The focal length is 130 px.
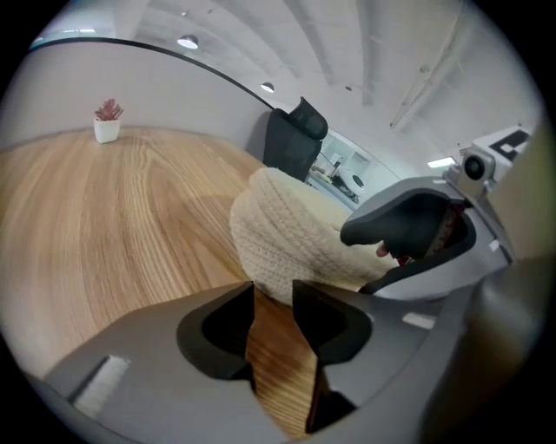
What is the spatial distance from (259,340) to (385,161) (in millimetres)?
5615

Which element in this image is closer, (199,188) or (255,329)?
(255,329)

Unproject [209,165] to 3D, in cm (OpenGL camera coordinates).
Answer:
(-14.2, 12.0, -25.6)

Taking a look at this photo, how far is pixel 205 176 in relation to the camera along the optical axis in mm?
215

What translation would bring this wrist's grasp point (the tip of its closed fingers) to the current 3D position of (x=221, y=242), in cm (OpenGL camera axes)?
(-6.6, 2.9, -2.6)

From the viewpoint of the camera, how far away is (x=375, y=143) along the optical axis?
351.5 centimetres

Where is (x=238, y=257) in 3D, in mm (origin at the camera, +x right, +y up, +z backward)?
(-38, -40, -132)

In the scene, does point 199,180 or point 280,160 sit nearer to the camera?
point 199,180

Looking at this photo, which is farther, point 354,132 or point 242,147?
point 354,132

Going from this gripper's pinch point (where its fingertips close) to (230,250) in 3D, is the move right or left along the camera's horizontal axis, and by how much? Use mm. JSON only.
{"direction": "left", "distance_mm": 55}

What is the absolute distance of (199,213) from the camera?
0.147 metres

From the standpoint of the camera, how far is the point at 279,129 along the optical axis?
25.66 inches

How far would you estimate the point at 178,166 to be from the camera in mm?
194

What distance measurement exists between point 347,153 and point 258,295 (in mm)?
5831

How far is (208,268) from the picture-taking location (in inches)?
4.23

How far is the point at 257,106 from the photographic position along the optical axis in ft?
1.745

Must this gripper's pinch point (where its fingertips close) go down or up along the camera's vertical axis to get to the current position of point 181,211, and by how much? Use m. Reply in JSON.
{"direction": "up", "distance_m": 0.064}

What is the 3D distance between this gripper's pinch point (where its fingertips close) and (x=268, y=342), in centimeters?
5.4

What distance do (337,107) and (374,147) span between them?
198.8cm

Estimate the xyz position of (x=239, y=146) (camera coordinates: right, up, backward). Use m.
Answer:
(-0.195, 0.407, -0.648)

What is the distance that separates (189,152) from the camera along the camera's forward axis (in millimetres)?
257

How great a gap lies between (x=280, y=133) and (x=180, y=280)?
2.648 feet

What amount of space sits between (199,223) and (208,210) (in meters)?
0.027

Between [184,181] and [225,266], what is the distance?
0.151m

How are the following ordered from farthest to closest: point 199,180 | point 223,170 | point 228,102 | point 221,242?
point 228,102 → point 223,170 → point 199,180 → point 221,242

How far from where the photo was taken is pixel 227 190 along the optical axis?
0.709 ft

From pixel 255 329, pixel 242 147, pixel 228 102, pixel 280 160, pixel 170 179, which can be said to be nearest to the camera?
pixel 255 329
